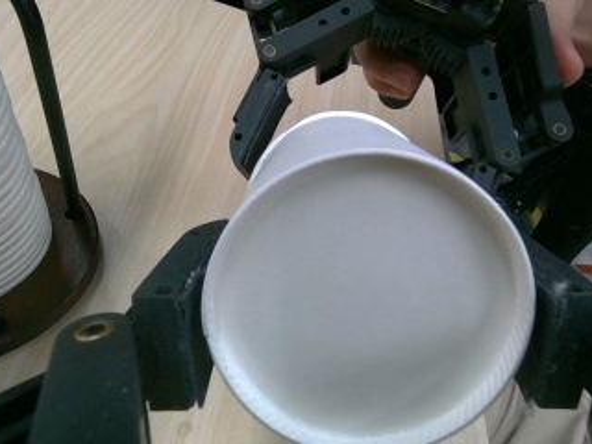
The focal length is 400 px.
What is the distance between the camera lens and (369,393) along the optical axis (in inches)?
3.07

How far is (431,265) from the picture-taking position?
73 mm

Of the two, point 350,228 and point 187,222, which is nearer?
point 350,228

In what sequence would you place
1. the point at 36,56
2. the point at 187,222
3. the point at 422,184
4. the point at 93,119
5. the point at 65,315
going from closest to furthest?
the point at 422,184 < the point at 36,56 < the point at 65,315 < the point at 187,222 < the point at 93,119

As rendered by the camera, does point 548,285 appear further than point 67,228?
No

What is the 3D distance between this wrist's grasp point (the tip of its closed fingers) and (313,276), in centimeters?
4.0

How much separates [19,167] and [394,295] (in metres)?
0.156

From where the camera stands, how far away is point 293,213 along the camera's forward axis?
7.2cm

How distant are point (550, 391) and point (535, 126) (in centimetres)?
11.5

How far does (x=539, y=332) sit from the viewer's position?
7.4cm

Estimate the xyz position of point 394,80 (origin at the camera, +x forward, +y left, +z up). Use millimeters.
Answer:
(188, -47, 67)

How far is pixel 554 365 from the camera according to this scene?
0.072m

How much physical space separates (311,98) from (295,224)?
311 mm

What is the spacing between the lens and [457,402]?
76 mm

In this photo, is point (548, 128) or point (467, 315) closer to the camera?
point (467, 315)

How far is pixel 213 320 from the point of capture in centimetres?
7.6

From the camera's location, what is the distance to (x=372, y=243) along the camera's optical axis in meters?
0.073

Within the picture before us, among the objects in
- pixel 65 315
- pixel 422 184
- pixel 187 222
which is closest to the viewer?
pixel 422 184

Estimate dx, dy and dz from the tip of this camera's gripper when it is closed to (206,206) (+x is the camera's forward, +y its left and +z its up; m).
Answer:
(0.141, 0.070, 0.017)

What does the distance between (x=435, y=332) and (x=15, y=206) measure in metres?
0.164

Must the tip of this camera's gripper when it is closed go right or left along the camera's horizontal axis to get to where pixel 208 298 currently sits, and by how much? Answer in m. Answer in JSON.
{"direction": "left", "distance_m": 0.030}

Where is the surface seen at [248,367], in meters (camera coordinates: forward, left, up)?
(0.079, 0.009, -0.028)

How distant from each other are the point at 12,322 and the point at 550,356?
0.199 m

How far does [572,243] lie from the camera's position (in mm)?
476

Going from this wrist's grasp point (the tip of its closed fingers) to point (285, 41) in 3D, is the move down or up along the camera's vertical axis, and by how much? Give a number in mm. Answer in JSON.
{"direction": "up", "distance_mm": 78}

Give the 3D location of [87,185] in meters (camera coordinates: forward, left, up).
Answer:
(0.241, 0.122, 0.021)

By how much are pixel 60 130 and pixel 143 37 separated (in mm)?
217
